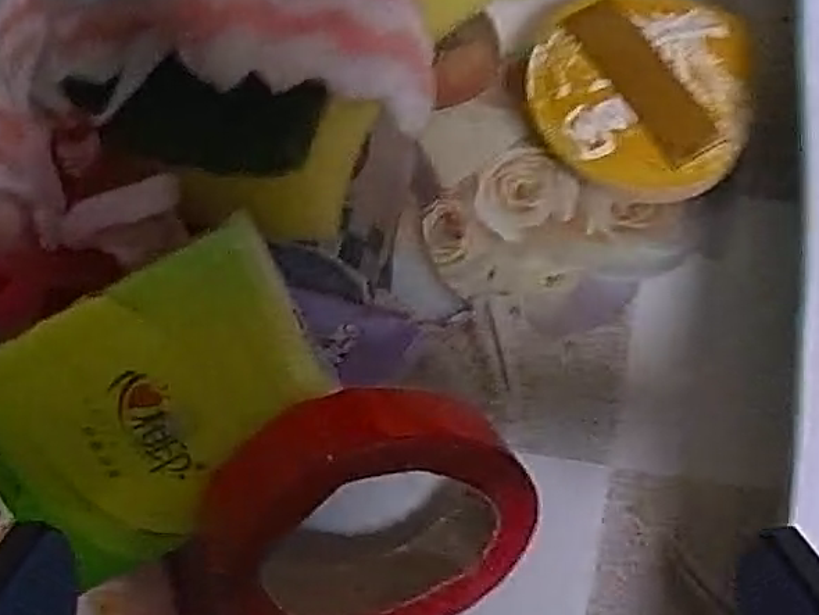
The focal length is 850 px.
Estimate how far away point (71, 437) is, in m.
0.138
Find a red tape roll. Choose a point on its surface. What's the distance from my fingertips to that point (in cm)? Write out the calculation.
Where the fingertips would meet: at (403, 519), depth ≈ 12.9 cm
Red tape roll: at (369, 432), depth ≈ 13.1 cm
Forward = object depth - fingertip depth = 13.1 - 12.9 = 0.2 cm
Right of the fingertips ≈ -0.5 cm
Down from the fingertips ≈ -1.4 cm
Total distance = √(forward² + right² + down²) = √(0.2² + (-0.5)² + (-1.4)²) = 1.5 cm
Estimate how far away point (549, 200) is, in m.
0.185
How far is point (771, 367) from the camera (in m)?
0.163
